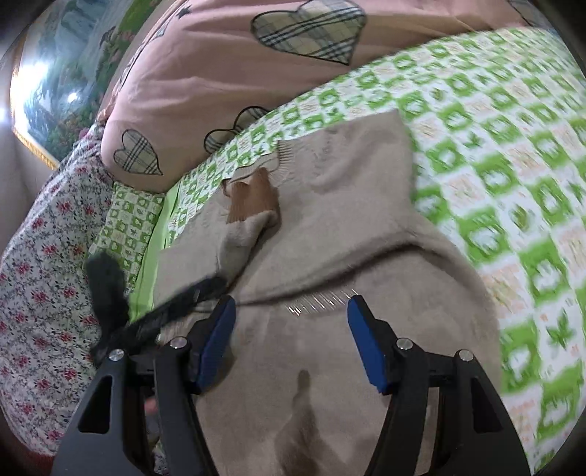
- depth reading for the spot at (456, 386): 50 millimetres
- estimated 3D distance, the spot at (460, 334) to the spot at (387, 123): 235 millimetres
- the spot at (369, 85) distance from viewpoint: 299 millimetres
- depth gap the spot at (255, 250) vs the spot at (460, 334): 179 millimetres
- d_depth(the spot at (223, 231), the spot at (387, 123)): 65 millimetres
- the spot at (369, 85) ↔ the spot at (313, 300) distance: 351 millimetres
